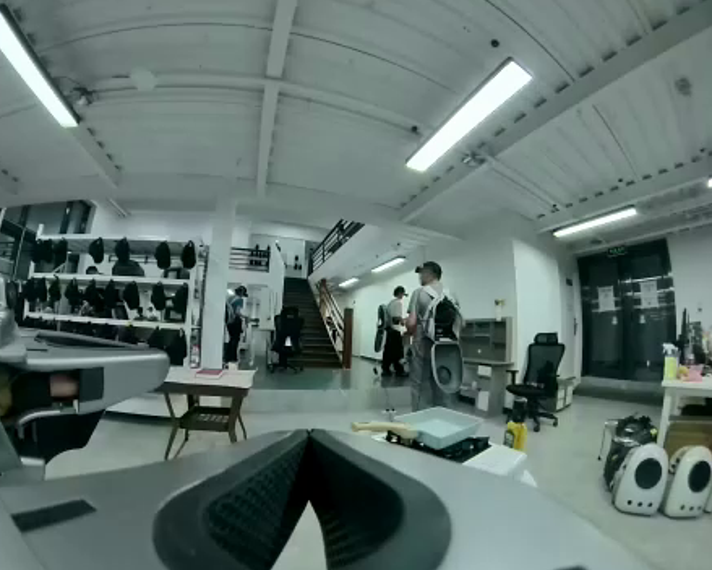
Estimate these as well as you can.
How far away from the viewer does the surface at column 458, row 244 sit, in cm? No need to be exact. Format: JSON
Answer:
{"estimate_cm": 400}
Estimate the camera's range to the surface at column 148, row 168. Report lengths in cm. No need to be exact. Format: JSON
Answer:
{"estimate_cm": 219}
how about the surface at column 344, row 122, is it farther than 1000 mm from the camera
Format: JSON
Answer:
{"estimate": true}
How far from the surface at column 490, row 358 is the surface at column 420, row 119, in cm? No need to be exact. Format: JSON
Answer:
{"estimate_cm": 297}
